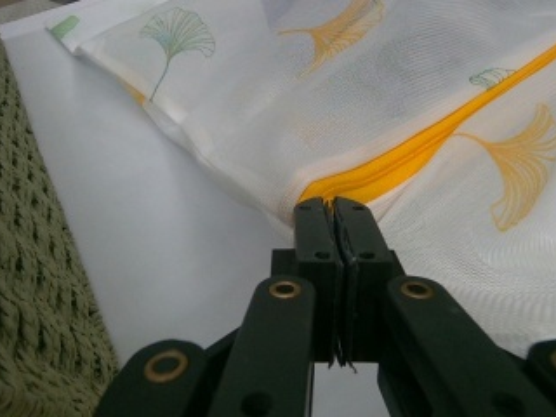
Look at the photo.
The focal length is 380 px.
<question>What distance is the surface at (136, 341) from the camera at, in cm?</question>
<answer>About 16.0 cm from the camera.</answer>
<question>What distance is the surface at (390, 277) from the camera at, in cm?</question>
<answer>About 7.8 cm from the camera.</answer>
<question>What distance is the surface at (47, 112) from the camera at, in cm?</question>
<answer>About 26.9 cm from the camera.</answer>
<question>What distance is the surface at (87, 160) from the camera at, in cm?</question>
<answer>About 23.4 cm from the camera.</answer>
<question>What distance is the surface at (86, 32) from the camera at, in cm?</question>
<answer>About 33.7 cm from the camera.</answer>
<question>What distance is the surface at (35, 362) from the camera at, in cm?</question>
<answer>About 10.0 cm from the camera.</answer>
